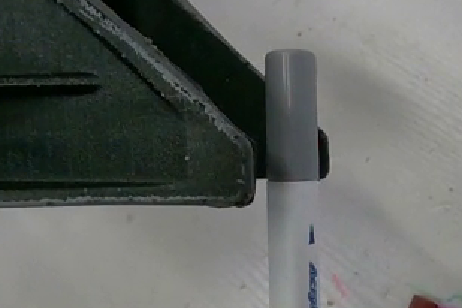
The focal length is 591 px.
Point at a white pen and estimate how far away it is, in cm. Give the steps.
Location: (295, 299)
Opposite edges: (269, 294), (318, 293)
Apparent size = sqrt((318 - 269)^2 + (294 - 293)^2) = 49 px
Actual size ≈ 1.2 cm
Depth = focal length * actual size / apparent size = 591 * 1.2 / 49 = 14.5 cm
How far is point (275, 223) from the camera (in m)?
0.137
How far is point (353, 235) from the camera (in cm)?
29.3
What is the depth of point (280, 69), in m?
0.132
